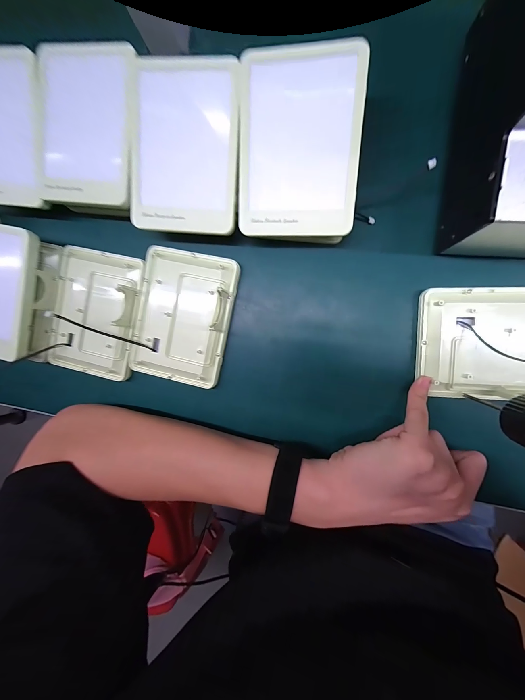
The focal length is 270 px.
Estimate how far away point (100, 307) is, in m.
0.28
